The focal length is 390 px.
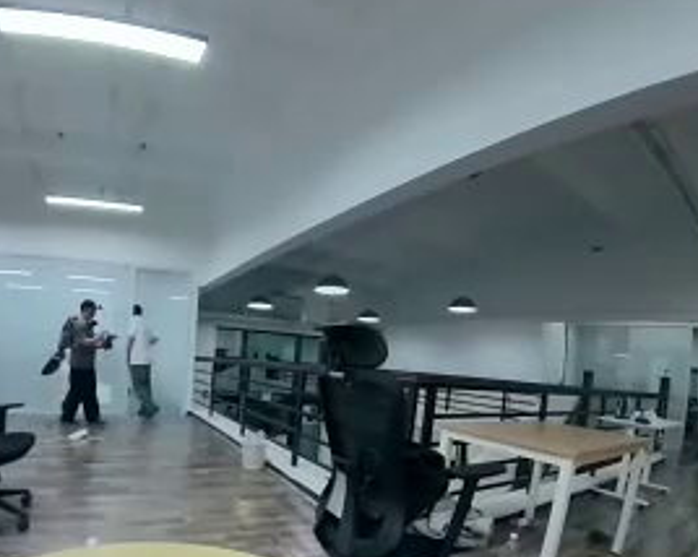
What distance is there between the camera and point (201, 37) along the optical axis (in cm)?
214.3

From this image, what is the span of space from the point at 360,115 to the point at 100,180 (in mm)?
4215

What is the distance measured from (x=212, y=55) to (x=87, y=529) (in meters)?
3.838

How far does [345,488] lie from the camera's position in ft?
4.135

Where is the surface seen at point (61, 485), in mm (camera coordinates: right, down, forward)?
(-1960, 1387, 1975)

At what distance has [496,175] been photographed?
5275 mm

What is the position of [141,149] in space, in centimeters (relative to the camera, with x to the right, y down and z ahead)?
(-261.5, -184.6, 482.9)

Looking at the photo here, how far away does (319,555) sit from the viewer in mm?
1760

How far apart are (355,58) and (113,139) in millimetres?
3181

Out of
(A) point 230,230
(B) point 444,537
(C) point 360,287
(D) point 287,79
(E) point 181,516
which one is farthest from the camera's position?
(C) point 360,287

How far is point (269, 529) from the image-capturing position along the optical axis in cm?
198.6

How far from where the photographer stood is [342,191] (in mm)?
3089

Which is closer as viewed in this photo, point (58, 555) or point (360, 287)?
point (58, 555)

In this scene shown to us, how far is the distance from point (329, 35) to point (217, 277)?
3333 millimetres

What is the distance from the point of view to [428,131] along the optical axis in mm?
2450

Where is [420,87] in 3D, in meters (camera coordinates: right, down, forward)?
(0.474, -1.192, 2.540)

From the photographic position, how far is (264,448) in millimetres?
3255

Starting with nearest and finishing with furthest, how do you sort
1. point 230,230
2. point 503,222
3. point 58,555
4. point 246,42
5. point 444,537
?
point 58,555 < point 444,537 < point 246,42 < point 230,230 < point 503,222

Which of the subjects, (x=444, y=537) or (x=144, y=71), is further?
(x=144, y=71)

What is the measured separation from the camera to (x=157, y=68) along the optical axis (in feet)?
11.052

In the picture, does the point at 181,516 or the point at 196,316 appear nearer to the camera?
the point at 181,516

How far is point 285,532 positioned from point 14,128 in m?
5.307

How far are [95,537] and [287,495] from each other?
146.4 centimetres
